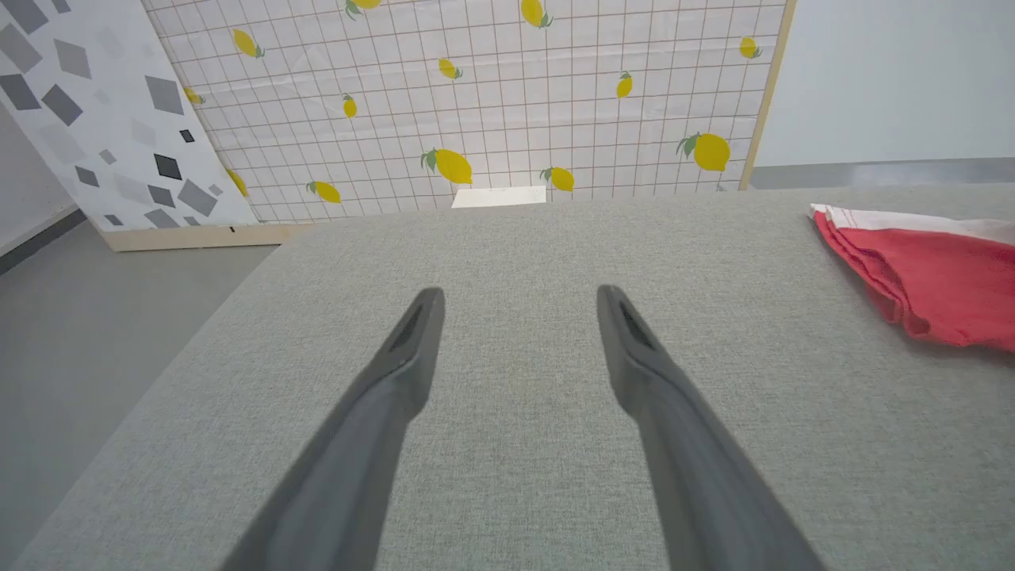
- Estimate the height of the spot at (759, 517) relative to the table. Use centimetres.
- approximately 14 centimeters
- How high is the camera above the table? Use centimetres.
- approximately 21 centimeters
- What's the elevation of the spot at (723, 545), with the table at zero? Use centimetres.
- approximately 14 centimeters
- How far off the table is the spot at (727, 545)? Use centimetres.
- approximately 14 centimeters
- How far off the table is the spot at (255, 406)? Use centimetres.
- approximately 0 centimeters
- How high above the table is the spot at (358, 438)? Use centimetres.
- approximately 15 centimeters
